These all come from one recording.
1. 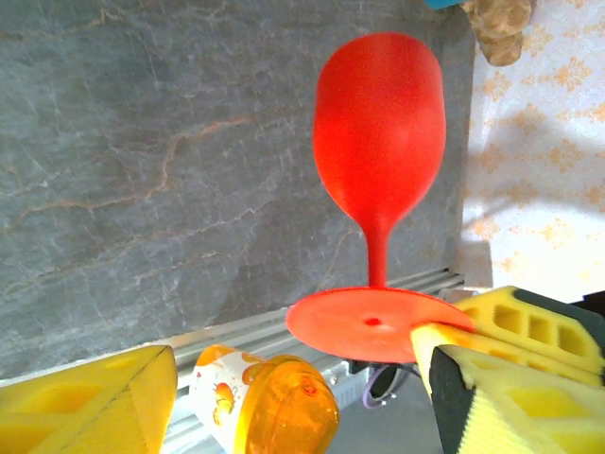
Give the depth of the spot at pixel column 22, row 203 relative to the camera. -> 22.9 cm
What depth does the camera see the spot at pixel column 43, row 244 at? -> 23.9 cm
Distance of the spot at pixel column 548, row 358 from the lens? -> 13.8 cm
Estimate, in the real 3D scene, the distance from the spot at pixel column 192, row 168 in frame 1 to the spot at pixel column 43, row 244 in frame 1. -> 12.1 cm
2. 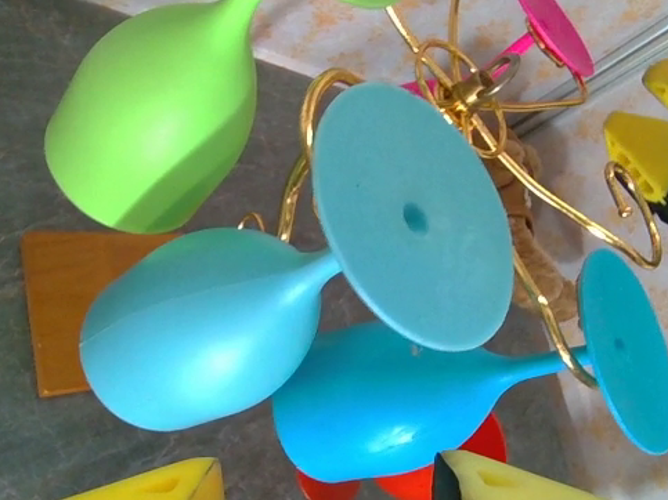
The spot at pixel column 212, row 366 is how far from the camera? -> 19.1 cm
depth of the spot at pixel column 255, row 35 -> 62.2 cm
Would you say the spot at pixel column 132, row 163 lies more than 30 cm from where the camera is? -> no
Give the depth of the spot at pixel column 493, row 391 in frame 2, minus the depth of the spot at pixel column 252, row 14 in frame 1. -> -10.8 cm
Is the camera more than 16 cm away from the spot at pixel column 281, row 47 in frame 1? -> yes
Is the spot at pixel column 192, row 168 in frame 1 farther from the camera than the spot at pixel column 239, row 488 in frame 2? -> no
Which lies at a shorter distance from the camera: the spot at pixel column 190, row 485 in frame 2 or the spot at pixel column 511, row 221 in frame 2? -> the spot at pixel column 190, row 485 in frame 2
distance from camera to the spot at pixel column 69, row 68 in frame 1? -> 24.0 cm
